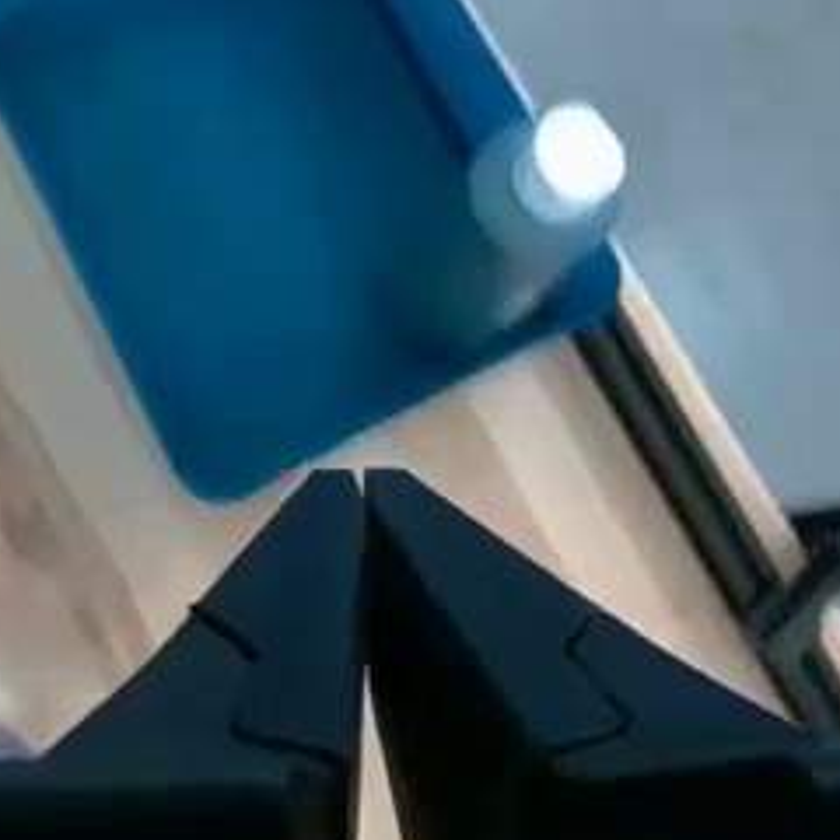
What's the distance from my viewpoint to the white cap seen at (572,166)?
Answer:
The white cap seen at (572,166) sits about 33.0cm away.
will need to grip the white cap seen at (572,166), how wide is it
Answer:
About 3.3cm.
